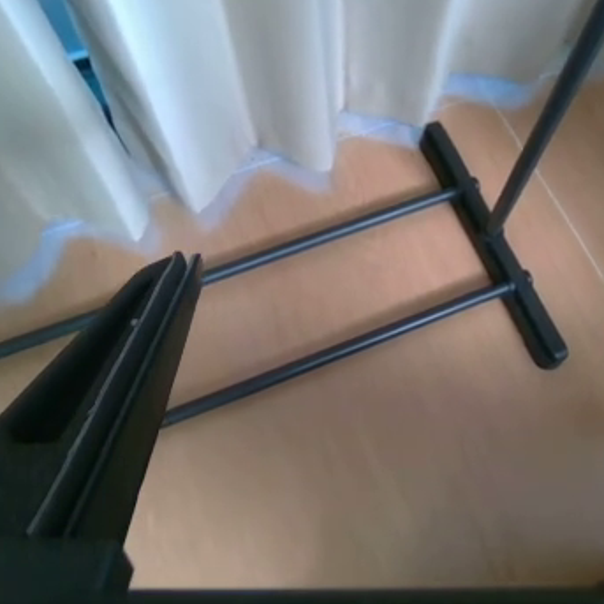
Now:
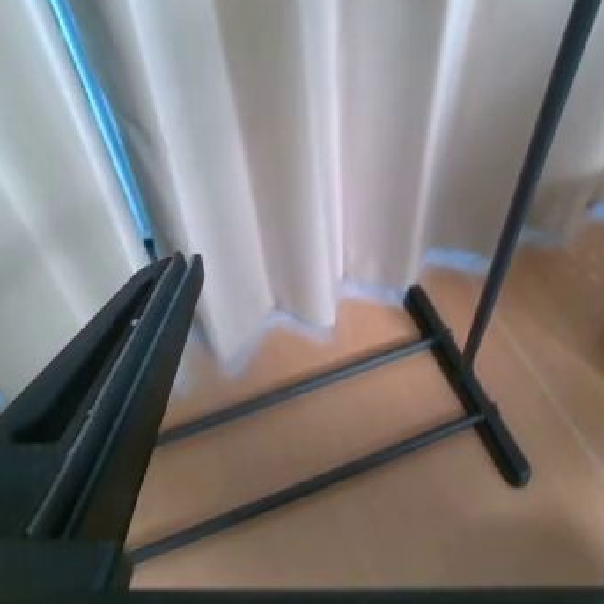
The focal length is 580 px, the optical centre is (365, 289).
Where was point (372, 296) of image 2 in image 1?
[380, 134]
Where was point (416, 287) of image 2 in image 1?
[435, 125]
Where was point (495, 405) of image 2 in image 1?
[527, 274]
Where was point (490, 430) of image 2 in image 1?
[521, 303]
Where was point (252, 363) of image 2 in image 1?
[233, 216]
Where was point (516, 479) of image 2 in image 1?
[549, 361]
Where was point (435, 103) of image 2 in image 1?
out of view
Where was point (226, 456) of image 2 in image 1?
[204, 328]
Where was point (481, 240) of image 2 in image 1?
[518, 67]
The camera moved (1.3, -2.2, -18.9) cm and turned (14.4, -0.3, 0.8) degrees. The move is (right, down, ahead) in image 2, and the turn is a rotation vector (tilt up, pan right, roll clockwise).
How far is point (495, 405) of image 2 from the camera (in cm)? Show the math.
In image 1: (527, 274)
Lens distortion: small
Without the rotation = (527, 274) rotated by (-14.4, 0.3, -0.8) degrees = (535, 420)
Disparity in x = 535 - 495 = 40 px
Pixels from centre = 535 - 365 = 170 px
Depth = (focal length * move right - pixels from centre * move ahead) / disparity = (580 * 1.3 - 170 * (-18.9)) / 40 = (754 - (-3213)) / 40 = 3967 / 40 = 99.2 cm
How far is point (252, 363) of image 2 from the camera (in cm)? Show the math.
In image 1: (233, 216)
Lens distortion: small
Without the rotation = (233, 216) rotated by (-14.4, 0.3, -0.8) degrees = (236, 364)
Disparity in x = 236 - 252 = -16 px
Pixels from centre = 236 - 365 = -129 px
Depth = (focal length * move right - pixels from centre * move ahead) / disparity = (580 * 1.3 - (-129) * (-18.9)) / (-16) = (754 - 2438.1) / (-16) = -1684.1 / (-16) = 105.3 cm
